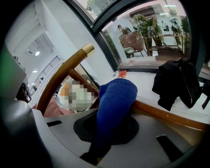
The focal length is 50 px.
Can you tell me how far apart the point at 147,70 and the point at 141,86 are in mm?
202

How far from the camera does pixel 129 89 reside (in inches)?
2.32

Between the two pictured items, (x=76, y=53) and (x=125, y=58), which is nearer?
(x=76, y=53)

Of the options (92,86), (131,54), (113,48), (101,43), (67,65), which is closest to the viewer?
(67,65)

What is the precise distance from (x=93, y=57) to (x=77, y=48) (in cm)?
19.3

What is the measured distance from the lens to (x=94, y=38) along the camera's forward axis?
44.9cm

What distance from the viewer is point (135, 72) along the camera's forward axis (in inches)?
20.55

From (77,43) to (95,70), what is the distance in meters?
0.36

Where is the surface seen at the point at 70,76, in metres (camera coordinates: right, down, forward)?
(-0.084, -0.017, 0.100)

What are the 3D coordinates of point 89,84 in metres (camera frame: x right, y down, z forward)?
(-0.048, 0.001, 0.130)

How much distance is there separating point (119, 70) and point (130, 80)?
25.9 cm

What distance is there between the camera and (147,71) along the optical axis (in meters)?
0.42

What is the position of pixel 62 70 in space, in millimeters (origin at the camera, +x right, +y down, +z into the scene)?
(-95, -28, 84)

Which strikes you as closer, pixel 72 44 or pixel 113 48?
pixel 72 44

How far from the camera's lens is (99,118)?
62 millimetres

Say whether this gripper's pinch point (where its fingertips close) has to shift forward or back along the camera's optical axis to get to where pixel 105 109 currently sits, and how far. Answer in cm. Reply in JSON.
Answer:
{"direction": "back", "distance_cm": 4.7}

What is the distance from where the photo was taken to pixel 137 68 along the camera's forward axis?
0.49m

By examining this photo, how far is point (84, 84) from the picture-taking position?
12.5 centimetres

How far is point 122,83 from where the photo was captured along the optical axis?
0.208 feet

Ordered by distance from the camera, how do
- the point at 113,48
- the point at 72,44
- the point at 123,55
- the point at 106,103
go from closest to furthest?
the point at 106,103 → the point at 72,44 → the point at 113,48 → the point at 123,55

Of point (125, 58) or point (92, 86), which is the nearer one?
point (92, 86)

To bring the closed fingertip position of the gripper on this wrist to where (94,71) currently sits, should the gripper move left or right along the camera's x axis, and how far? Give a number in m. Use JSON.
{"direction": "left", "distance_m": 0.140}

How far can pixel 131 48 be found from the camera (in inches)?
37.79

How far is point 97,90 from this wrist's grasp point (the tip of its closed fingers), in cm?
5.7

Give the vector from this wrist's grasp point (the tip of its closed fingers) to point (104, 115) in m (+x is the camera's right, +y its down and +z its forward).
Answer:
(0.004, -0.012, -0.048)

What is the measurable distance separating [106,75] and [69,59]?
59.7 cm

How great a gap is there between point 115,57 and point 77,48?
1.661 ft
